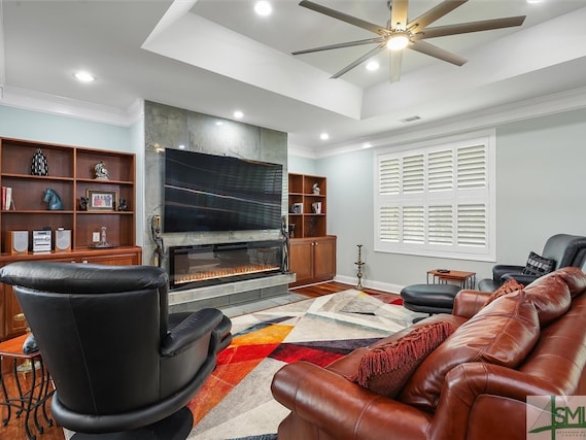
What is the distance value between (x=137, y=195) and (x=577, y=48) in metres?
4.91

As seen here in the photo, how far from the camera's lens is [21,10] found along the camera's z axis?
2.33m

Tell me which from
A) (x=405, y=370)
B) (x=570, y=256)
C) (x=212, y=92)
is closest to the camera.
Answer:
(x=405, y=370)

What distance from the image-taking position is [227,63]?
3.22 m

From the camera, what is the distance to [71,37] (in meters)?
2.65

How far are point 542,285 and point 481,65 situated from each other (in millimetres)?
2796

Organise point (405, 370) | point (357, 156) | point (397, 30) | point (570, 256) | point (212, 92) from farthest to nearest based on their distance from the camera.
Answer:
point (357, 156) → point (212, 92) → point (570, 256) → point (397, 30) → point (405, 370)

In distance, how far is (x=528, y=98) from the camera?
12.6 feet

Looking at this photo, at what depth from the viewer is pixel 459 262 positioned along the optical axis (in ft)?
15.1

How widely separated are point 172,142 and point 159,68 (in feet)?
3.76

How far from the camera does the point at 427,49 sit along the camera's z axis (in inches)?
101

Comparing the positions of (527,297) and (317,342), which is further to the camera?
(317,342)

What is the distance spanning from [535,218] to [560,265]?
1172mm

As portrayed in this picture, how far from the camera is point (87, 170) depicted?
4.12 meters

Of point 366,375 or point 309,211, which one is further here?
point 309,211

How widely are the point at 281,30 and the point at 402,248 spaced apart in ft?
12.2

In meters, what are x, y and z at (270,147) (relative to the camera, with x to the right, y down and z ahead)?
(-0.36, -1.16, 5.15)

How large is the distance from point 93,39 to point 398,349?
317 cm

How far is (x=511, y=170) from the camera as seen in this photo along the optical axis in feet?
13.4

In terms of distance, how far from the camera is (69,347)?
4.63ft

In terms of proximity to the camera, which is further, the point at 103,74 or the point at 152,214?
the point at 152,214

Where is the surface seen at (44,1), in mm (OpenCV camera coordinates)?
(-1687, -1487, 2238)

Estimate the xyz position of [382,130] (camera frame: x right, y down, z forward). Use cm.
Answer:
(148, -147, 522)
